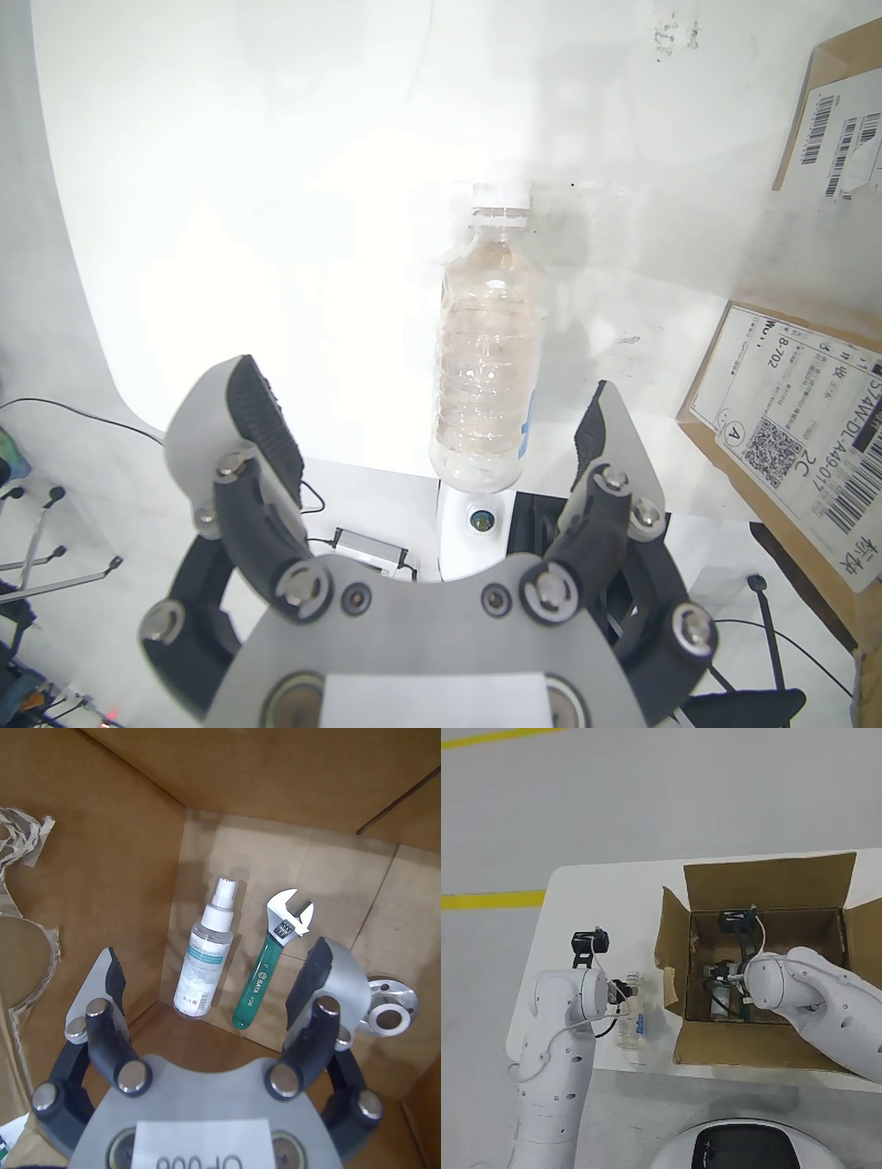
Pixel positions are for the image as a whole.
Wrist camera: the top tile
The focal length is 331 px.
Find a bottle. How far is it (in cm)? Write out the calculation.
Pixel: (492, 346)
Edges: (472, 492), (508, 189)
Size in the image = √((508 − 472)² + (492 − 189)²) = 305 px
Real size ≈ 17.2 cm
Depth = focal length × real size / size in the image = 331 × 17.2 / 305 = 18.7 cm
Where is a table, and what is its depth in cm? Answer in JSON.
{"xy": [242, 207], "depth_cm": 21.6}
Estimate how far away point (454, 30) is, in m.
0.162
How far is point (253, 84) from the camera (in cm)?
18.3
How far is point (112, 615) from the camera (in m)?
1.765
